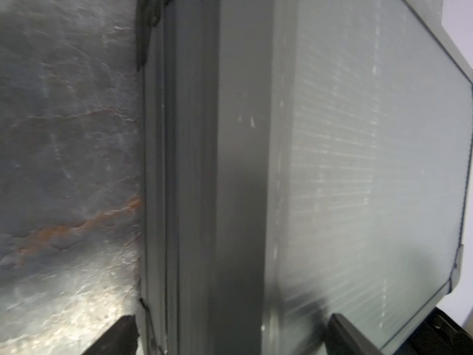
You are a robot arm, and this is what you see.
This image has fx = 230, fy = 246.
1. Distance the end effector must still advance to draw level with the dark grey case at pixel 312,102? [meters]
0.017 m
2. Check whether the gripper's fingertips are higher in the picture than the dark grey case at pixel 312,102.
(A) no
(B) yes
A
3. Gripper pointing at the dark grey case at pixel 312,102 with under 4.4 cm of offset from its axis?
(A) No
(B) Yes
A
